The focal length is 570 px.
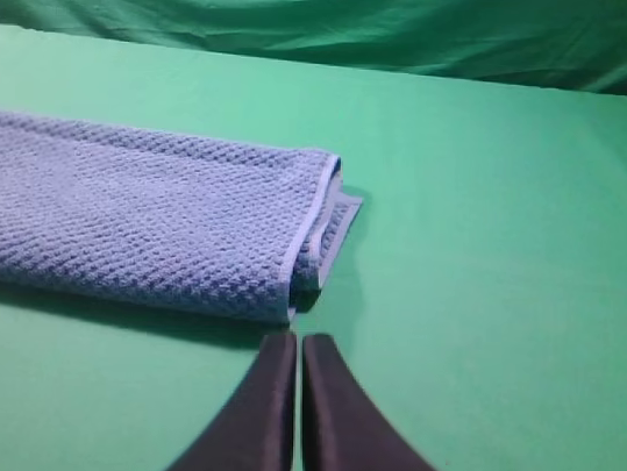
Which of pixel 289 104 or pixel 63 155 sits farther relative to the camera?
pixel 289 104

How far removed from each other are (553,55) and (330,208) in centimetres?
40.8

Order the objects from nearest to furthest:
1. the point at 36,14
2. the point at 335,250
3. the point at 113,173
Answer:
the point at 335,250
the point at 113,173
the point at 36,14

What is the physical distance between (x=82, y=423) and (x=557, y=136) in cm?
48.6

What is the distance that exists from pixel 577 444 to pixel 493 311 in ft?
0.31

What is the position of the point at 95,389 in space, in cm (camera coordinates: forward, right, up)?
(31.6, -11.9, -8.4)

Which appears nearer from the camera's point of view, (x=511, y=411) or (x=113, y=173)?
(x=511, y=411)

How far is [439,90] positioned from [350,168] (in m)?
0.21

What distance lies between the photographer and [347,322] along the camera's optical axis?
36.1cm

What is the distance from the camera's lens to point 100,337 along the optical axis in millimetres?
346

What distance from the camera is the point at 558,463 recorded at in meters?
0.29

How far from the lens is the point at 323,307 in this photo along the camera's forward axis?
0.37 meters

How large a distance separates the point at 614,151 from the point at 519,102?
0.12 m

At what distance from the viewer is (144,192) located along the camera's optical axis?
0.43 metres

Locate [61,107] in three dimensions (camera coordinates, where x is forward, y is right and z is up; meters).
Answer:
(0.593, -0.265, 0.135)

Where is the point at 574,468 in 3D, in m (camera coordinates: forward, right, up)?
(0.291, 0.127, -0.113)

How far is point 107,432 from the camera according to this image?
0.30 metres

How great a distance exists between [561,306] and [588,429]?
91 mm

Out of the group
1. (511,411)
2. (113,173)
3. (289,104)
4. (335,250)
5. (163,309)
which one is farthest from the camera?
(289,104)

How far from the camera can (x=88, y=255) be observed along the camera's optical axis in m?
0.36

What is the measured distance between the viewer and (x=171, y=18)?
2.512 ft

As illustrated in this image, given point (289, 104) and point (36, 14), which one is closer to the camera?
point (289, 104)

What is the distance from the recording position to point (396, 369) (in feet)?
1.09
